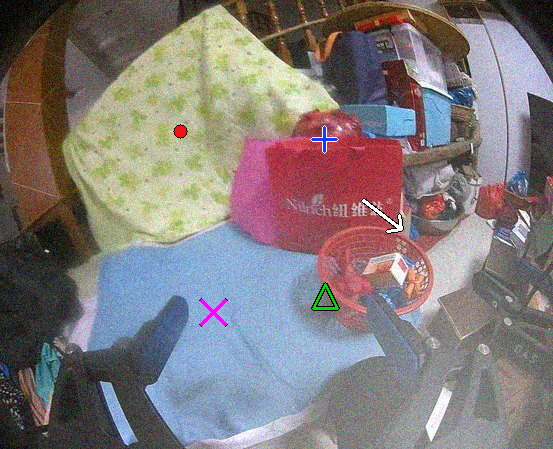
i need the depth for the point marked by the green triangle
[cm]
approx. 49.7 cm
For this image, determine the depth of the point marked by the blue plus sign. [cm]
approx. 55.1 cm
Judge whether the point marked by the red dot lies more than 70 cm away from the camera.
yes
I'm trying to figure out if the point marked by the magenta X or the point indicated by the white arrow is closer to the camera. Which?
the point marked by the magenta X
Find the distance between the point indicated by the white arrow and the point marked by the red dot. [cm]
approx. 132.1 cm
